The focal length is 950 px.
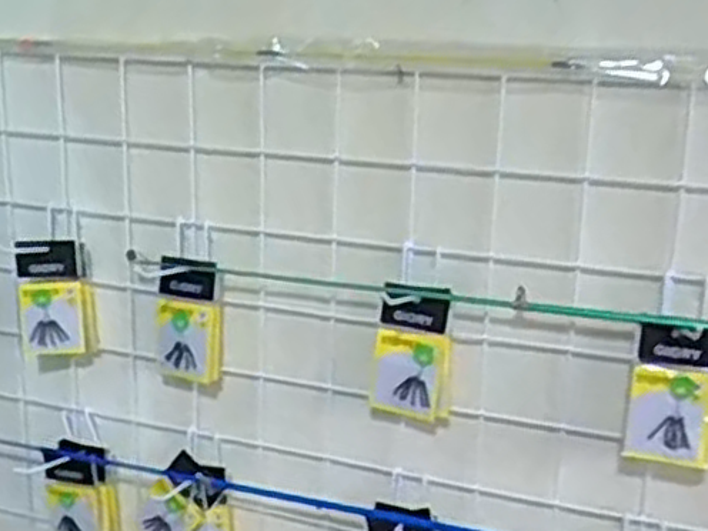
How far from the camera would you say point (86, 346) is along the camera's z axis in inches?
30.08

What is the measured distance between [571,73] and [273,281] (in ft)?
0.866

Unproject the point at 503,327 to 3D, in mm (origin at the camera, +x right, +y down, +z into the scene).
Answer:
(103, 43, 662)

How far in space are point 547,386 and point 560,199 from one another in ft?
0.431

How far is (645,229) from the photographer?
0.605 metres

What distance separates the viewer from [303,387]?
730mm

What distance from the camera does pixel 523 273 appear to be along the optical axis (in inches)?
25.17

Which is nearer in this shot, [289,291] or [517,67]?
[517,67]

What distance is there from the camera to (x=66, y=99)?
0.737 metres

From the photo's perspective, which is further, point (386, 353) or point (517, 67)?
point (386, 353)

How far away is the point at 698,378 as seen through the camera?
0.604 meters

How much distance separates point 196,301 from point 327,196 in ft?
0.431

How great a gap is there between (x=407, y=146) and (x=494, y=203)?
0.234 ft

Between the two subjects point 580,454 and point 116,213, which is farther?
point 116,213

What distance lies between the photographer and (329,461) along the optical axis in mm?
737

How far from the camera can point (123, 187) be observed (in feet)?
2.426

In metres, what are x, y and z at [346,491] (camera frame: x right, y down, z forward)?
(-0.006, 0.175, 0.738)

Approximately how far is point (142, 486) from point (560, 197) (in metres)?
0.423

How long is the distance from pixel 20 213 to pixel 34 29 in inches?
5.86

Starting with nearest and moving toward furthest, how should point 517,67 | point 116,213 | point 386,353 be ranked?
point 517,67 → point 386,353 → point 116,213

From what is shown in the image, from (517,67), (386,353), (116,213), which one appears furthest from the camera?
(116,213)

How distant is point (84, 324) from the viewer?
0.761m

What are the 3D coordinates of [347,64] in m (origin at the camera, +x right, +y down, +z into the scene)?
(-0.004, -0.136, 0.645)
